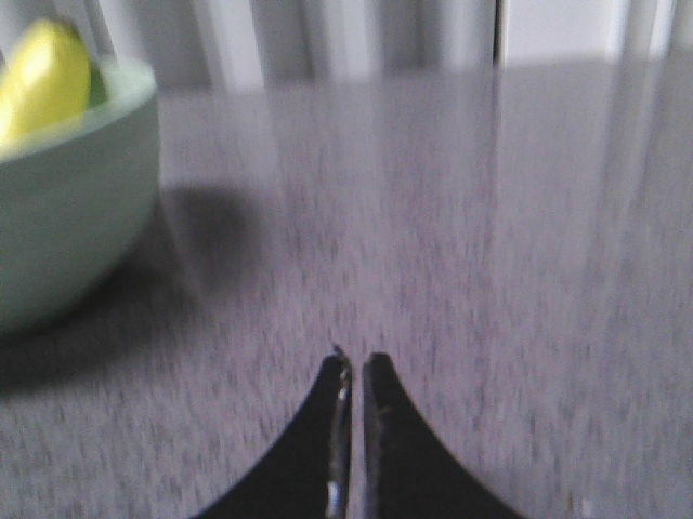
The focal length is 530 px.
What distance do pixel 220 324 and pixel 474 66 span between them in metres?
0.48

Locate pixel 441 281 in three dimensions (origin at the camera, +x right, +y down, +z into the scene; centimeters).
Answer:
(4.2, 1.5, 24.3)

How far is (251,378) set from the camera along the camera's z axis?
0.20 m

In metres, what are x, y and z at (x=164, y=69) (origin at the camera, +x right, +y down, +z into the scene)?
(-0.226, -0.216, 0.647)

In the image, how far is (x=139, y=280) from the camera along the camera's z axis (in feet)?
0.88

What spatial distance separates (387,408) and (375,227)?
0.21 meters

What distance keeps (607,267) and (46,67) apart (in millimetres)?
294

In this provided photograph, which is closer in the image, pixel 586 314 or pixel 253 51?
pixel 586 314

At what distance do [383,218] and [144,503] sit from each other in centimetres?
18.7

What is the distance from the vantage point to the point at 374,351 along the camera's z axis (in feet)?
0.68

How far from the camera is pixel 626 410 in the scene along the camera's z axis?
17.3 centimetres

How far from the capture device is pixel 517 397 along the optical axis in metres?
0.18

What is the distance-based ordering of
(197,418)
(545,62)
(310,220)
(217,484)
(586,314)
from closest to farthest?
1. (217,484)
2. (197,418)
3. (586,314)
4. (310,220)
5. (545,62)

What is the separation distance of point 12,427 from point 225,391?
76 mm

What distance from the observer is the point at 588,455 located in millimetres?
160

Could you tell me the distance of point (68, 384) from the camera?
0.21 metres

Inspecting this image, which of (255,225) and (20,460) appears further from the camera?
(255,225)

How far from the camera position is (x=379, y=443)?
0.08 m

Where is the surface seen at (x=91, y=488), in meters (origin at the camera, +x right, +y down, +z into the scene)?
(-0.081, 0.075, 0.166)

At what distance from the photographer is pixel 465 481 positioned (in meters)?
0.07

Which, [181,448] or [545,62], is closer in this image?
[181,448]

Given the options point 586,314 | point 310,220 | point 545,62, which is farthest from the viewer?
point 545,62

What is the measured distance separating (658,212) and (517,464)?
0.599 feet
